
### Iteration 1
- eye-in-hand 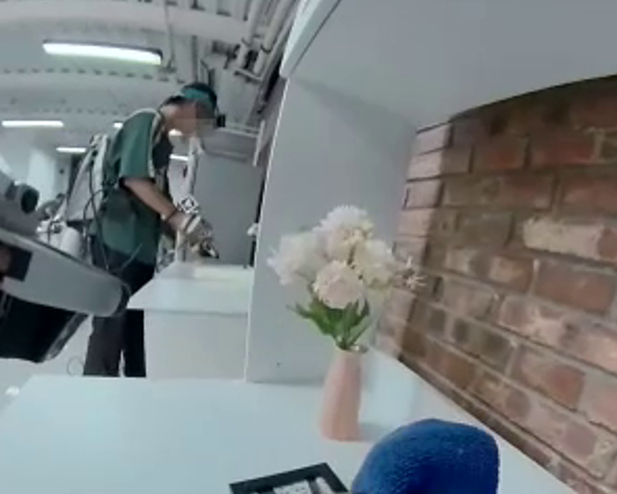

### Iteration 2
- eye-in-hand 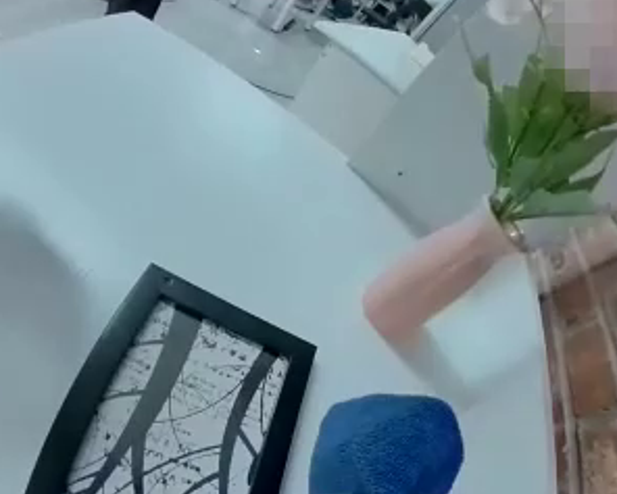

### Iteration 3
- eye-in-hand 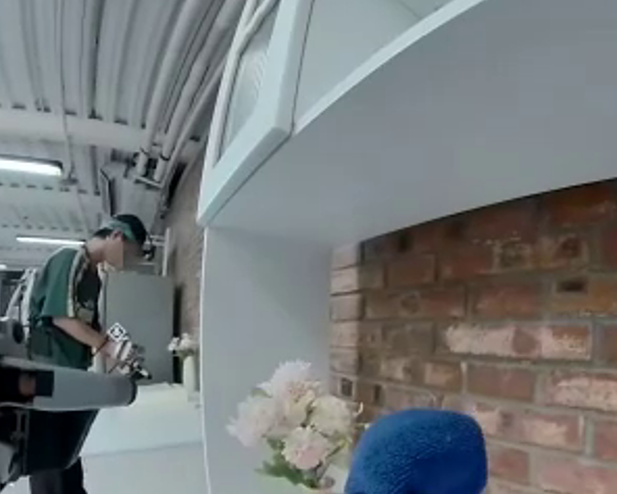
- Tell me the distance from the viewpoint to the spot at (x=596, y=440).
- about 0.221 meters
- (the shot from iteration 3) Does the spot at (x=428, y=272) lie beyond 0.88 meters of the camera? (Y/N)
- N
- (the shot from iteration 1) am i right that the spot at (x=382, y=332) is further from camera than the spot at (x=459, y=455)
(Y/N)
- Y
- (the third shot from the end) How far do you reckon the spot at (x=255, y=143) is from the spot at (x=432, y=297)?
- about 2.977 meters
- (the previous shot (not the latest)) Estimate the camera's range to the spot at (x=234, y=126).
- about 0.330 meters
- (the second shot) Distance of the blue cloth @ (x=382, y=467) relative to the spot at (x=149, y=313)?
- about 0.143 meters
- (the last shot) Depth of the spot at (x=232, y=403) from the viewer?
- about 0.479 meters
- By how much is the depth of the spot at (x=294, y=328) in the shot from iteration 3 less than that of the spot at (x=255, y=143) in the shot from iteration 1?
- 2.648 meters
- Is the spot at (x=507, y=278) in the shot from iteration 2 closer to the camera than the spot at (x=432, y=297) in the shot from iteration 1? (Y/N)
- Y
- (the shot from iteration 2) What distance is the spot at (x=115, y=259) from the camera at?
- about 0.190 meters
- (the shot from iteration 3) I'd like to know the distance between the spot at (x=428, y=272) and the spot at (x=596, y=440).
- about 0.359 meters
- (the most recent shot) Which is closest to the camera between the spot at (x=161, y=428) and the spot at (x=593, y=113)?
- the spot at (x=593, y=113)
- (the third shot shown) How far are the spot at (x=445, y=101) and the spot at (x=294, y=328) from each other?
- about 0.447 meters
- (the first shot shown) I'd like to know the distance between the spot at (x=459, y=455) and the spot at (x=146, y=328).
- about 1.121 meters
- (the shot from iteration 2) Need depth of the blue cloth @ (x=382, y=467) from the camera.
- about 0.089 meters
